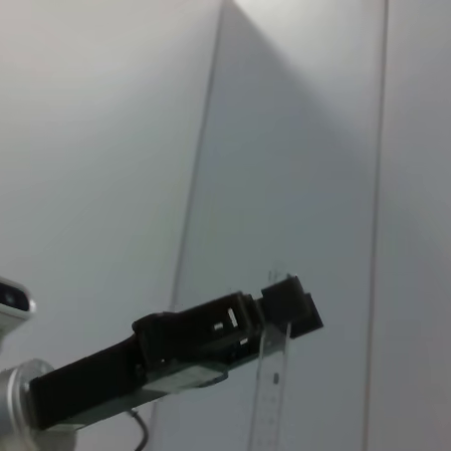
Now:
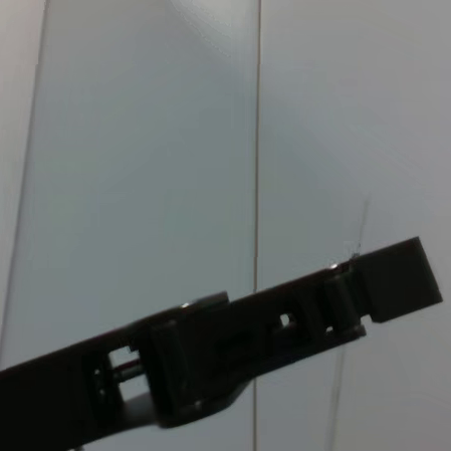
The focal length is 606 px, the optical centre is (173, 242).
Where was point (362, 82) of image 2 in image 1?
out of view
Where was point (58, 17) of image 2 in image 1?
[216, 110]
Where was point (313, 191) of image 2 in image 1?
[428, 268]
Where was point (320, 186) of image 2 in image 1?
[434, 263]
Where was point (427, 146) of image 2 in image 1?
out of view
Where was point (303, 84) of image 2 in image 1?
[421, 169]
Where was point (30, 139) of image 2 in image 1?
[189, 215]
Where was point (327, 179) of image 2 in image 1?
[441, 257]
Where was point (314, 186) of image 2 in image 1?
[429, 263]
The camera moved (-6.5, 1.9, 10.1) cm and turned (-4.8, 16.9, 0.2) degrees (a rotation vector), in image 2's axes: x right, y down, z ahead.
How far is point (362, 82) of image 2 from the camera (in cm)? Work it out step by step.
Same point in image 1: out of view, so can't triangulate
Estimated depth ~ 57.1 cm
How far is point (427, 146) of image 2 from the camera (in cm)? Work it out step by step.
Same point in image 1: out of view, so can't triangulate
Estimated depth ~ 51.5 cm
